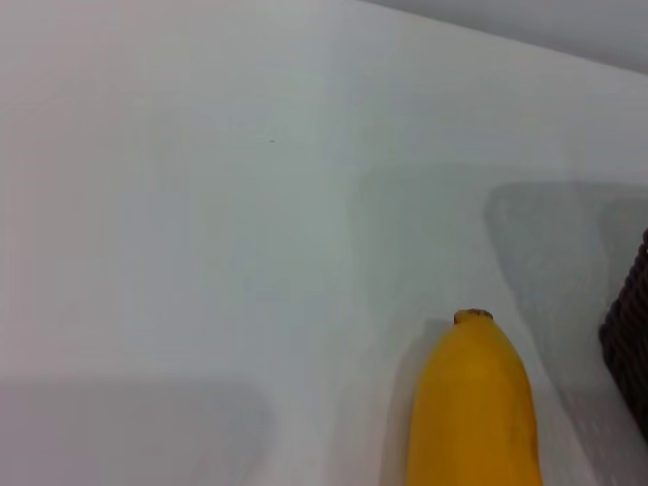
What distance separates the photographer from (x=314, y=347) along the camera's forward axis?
0.762ft

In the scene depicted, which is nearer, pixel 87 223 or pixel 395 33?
pixel 87 223

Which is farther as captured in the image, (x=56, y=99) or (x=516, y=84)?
(x=516, y=84)

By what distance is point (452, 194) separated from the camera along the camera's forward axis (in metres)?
0.304

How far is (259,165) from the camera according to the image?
0.275m

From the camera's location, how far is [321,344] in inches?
9.20

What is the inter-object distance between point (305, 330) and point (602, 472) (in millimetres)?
124

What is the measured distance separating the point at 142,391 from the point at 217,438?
28 mm

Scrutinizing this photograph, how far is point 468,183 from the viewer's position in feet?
1.026

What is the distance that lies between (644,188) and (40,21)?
323mm

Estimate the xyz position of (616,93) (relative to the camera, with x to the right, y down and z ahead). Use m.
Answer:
(0.188, -0.096, 0.411)

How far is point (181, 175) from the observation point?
0.258 m

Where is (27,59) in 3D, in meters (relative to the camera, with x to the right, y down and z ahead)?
(-0.125, -0.078, 0.267)

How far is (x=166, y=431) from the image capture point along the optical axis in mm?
198

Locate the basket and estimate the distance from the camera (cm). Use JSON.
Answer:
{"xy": [632, 335], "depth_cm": 25.1}

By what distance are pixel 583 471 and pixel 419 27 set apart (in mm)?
261

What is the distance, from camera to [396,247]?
0.896 feet

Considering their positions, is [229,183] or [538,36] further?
[538,36]
